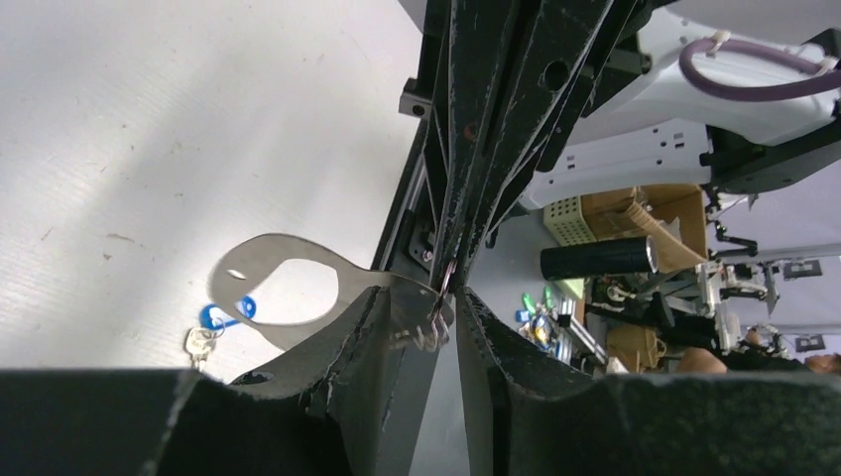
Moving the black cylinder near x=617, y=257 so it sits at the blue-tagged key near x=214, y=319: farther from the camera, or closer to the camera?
closer
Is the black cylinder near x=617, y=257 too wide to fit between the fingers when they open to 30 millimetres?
yes
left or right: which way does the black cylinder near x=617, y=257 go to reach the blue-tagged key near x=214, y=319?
left
